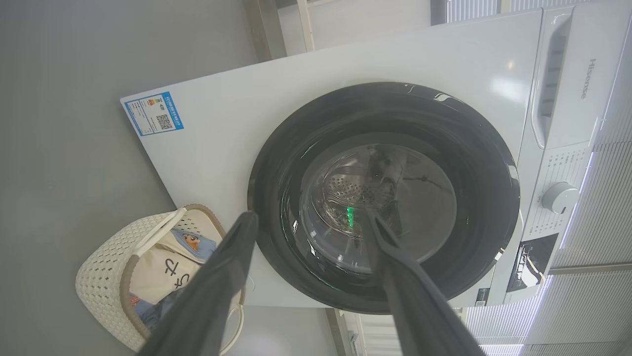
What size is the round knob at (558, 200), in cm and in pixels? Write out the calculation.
True span ≈ 5.7 cm
Endpoints: (553, 211), (567, 183)
Span in pixels = √((567 − 553)² + (211 − 183)²) = 31 px
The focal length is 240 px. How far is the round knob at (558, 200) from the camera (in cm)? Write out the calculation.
Distance from the camera = focal length × true span / span in pixels = 240 × 5.7 / 31 = 44.1 cm
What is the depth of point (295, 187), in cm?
44.4
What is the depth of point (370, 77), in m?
0.367
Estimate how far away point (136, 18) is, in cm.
53.1
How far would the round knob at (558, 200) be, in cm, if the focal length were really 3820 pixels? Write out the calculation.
Distance from the camera = focal length × true span / span in pixels = 3820 × 5.7 / 31 = 702.4 cm
